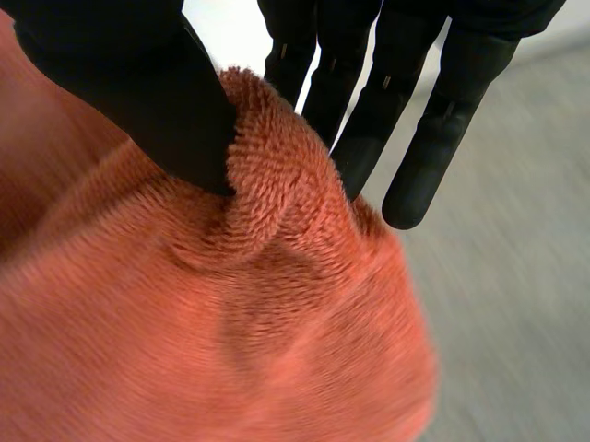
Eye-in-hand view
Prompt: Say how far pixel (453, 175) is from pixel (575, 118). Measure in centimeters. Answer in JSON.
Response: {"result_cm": 21.7}

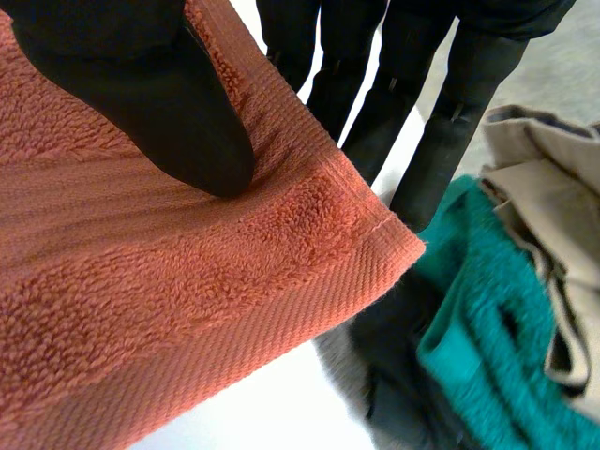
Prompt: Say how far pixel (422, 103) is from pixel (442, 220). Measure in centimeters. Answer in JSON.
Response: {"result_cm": 39.1}

